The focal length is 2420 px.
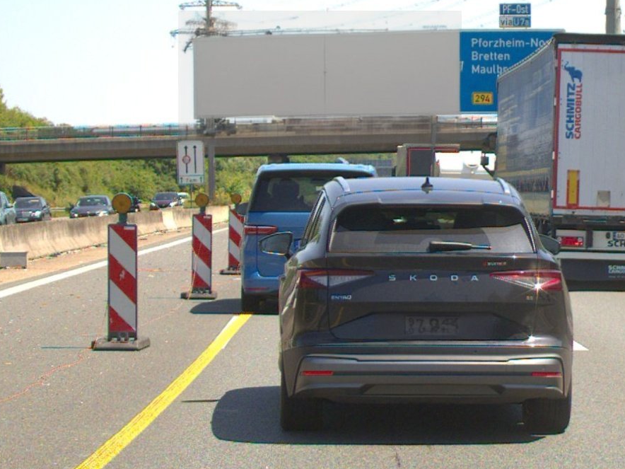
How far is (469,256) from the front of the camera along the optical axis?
46.0 feet

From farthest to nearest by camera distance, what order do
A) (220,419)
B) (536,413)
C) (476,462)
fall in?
1. (220,419)
2. (536,413)
3. (476,462)

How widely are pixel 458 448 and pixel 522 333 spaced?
0.86 metres

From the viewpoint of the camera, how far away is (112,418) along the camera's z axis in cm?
1614

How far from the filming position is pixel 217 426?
15553 mm

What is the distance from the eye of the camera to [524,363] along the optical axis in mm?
13932

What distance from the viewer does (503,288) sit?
14055 mm

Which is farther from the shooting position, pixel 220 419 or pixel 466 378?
pixel 220 419

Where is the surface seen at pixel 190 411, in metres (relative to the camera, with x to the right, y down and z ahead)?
(-0.84, 1.21, 16.83)

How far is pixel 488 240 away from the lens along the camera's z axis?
1410cm

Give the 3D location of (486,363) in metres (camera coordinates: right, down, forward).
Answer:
(1.01, 0.74, 14.01)

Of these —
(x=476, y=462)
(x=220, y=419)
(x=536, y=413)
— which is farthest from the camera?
(x=220, y=419)

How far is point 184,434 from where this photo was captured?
1526 cm

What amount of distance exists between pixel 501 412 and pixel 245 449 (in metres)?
1.53

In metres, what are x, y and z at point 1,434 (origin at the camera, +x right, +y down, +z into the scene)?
(-1.91, 1.22, 15.03)

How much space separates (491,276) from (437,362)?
0.59 metres

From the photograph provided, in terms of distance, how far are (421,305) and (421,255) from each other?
299mm

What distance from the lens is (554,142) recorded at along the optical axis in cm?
4234

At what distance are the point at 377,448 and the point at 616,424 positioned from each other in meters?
2.33

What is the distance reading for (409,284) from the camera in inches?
550

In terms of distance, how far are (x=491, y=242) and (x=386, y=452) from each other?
1.36 meters

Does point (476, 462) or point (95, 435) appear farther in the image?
point (95, 435)
